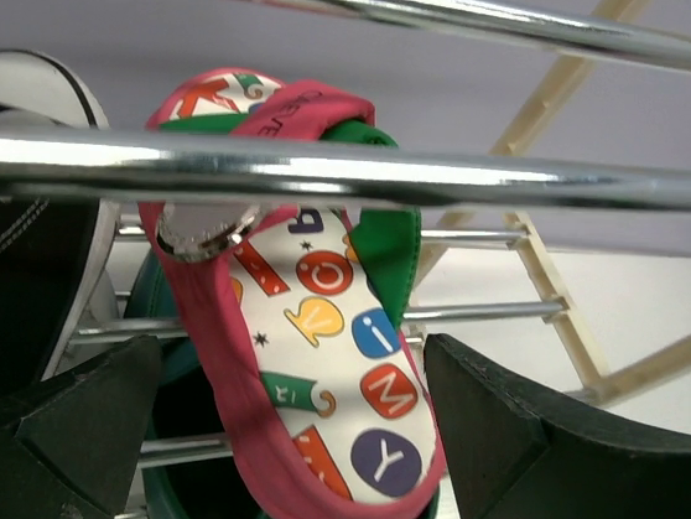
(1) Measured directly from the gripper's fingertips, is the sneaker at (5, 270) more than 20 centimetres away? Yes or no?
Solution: No
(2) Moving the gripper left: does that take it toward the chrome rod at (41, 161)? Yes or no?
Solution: Yes
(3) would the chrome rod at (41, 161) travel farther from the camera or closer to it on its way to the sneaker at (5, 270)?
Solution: Farther
